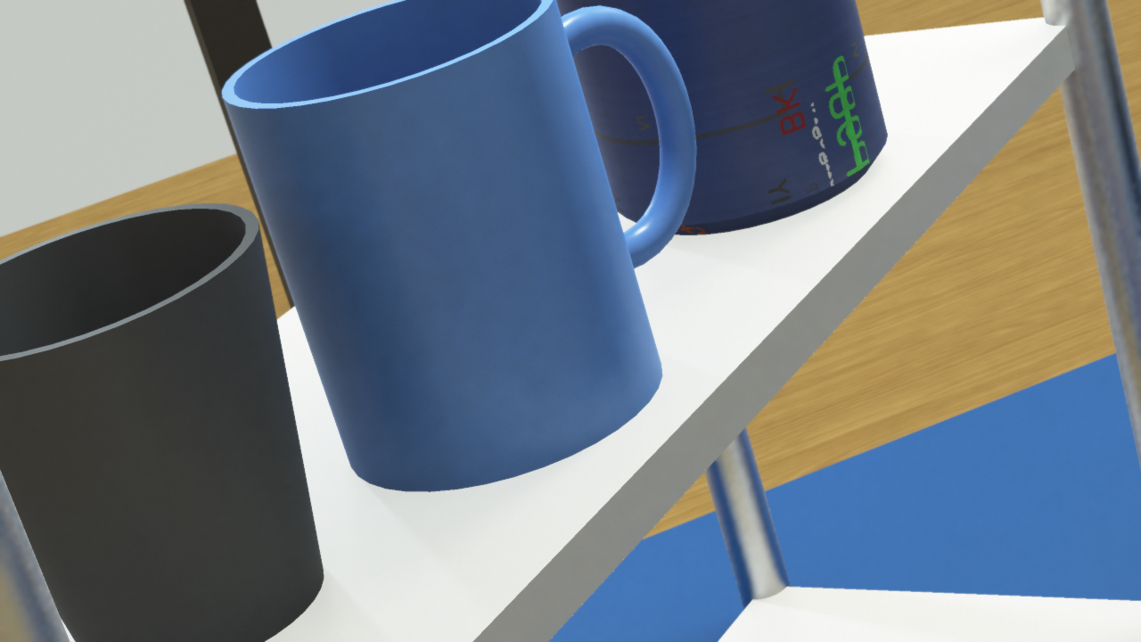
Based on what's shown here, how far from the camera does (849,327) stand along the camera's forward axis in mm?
3454

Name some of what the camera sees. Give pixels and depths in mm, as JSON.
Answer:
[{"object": "mug", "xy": [462, 230], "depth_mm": 558}]

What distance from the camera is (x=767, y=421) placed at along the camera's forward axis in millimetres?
3240

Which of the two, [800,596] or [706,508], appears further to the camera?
[706,508]

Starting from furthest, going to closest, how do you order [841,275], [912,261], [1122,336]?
[912,261] > [1122,336] > [841,275]

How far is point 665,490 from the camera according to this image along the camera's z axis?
57.4 cm

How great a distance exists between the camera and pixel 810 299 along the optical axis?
63.6cm

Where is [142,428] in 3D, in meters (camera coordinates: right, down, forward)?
(-0.090, 0.023, 0.503)

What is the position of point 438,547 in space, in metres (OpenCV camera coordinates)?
(-0.031, 0.052, 0.556)

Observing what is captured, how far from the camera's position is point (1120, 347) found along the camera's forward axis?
2.727 feet

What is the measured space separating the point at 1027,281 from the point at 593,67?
9.238 feet

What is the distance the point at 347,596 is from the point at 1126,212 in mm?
367

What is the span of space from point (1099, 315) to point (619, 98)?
8.746ft

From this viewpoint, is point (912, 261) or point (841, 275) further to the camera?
point (912, 261)

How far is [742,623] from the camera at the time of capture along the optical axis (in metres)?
0.952

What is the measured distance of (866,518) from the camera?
1.037 metres

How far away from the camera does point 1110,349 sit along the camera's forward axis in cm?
315.1

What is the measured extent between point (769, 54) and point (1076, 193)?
10.184 feet
